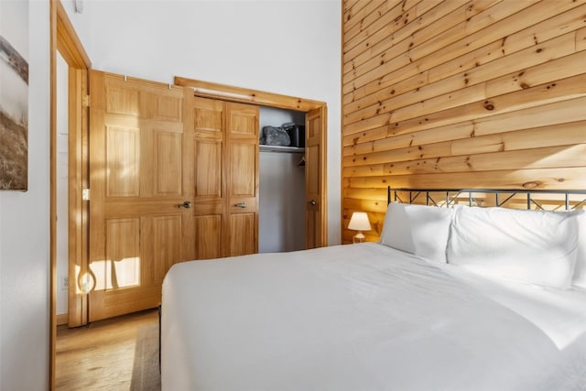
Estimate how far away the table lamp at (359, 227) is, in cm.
290.2
